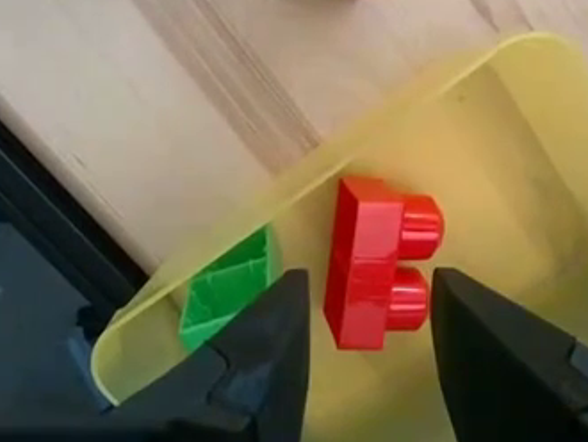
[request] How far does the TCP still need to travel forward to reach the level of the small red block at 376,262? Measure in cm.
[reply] Around 10.0 cm.
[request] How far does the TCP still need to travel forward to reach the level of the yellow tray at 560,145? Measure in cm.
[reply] Around 12.6 cm.
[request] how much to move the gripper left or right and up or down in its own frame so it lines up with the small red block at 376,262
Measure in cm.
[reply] 0.9 cm right, 4.4 cm down.
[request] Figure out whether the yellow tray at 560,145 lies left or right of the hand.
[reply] Right.
